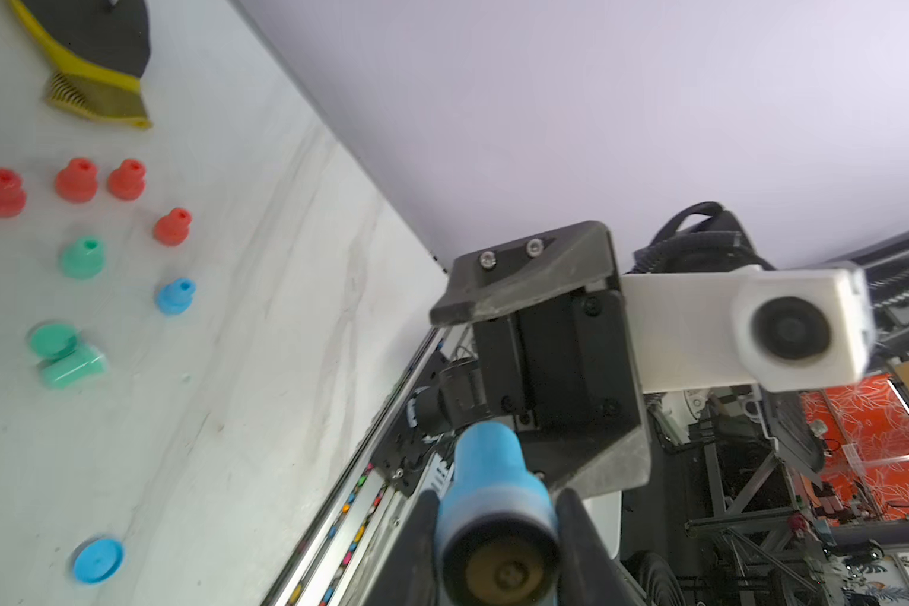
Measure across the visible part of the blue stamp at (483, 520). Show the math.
Actual size ~ 2.6 cm
Edges: (435, 520), (558, 520)
Size in pixels = 558 - 435 = 123 px
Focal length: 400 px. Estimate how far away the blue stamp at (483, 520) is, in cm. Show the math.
Depth = focal length * actual size / size in pixels = 400 * 2.6 / 123 = 8.5 cm
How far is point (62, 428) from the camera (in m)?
0.306
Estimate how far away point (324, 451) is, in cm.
45.2
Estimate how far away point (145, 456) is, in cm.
33.6
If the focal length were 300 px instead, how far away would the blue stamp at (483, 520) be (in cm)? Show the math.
Depth = focal length * actual size / size in pixels = 300 * 2.6 / 123 = 6.3 cm
